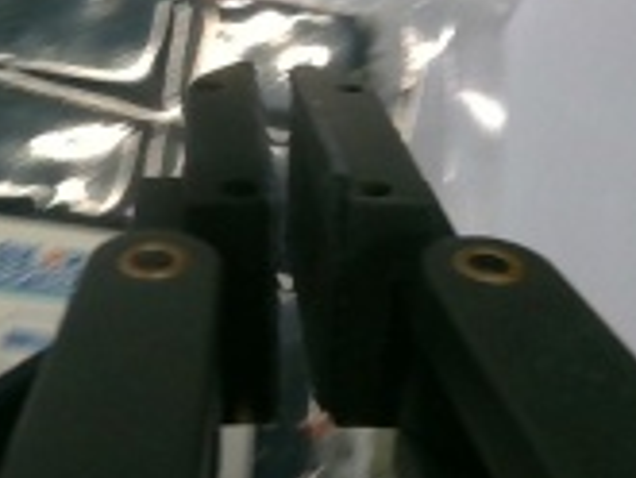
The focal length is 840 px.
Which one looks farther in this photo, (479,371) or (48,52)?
(48,52)

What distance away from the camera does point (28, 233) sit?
13.1cm

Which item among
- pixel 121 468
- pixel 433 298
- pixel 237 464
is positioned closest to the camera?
pixel 121 468

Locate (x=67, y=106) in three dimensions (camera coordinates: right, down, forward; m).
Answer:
(-0.044, -0.023, 0.141)

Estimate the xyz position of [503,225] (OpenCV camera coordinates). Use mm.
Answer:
(35, -3, 170)

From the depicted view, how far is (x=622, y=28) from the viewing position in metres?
0.20

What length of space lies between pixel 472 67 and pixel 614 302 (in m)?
0.06

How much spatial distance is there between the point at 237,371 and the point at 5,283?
0.06 meters

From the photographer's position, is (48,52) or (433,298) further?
(48,52)

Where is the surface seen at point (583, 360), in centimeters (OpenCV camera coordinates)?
(2.0, 0.9, 6.7)

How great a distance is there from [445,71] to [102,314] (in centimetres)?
12.9

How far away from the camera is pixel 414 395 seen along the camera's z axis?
0.272 ft

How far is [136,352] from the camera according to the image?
0.07 meters

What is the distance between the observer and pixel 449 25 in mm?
187

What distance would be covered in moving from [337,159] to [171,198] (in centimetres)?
1.8

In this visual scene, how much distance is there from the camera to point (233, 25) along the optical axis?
15.9 centimetres

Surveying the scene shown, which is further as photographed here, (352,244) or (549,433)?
(352,244)

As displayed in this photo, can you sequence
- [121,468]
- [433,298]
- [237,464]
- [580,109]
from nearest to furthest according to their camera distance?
[121,468] → [433,298] → [237,464] → [580,109]

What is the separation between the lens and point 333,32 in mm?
176

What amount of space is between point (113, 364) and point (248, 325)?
0.02 meters

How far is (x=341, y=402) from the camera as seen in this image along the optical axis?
3.50 inches

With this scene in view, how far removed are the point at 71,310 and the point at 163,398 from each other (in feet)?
0.04

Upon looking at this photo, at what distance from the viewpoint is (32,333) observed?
0.13 metres
